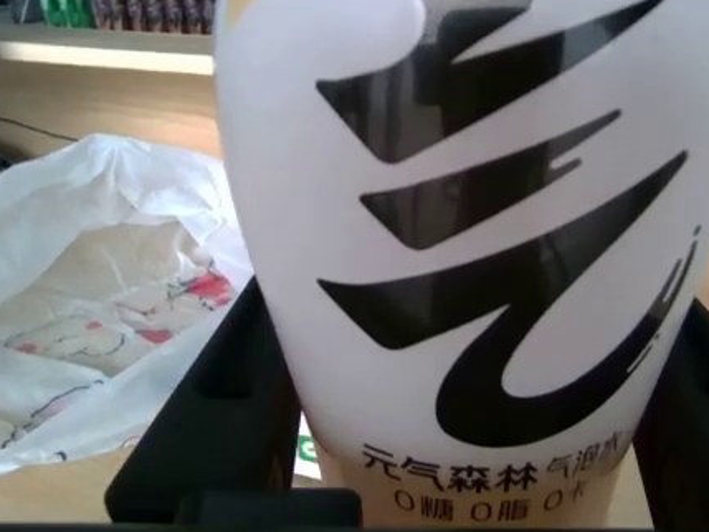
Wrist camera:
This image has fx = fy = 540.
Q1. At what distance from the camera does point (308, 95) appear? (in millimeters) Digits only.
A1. 55

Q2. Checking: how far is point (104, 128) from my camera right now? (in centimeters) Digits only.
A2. 74.4

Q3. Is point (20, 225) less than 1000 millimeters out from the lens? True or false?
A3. true

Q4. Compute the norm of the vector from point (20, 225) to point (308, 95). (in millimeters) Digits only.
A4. 500

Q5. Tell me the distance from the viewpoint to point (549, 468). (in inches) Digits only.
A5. 2.9

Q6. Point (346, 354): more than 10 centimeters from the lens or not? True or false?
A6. false

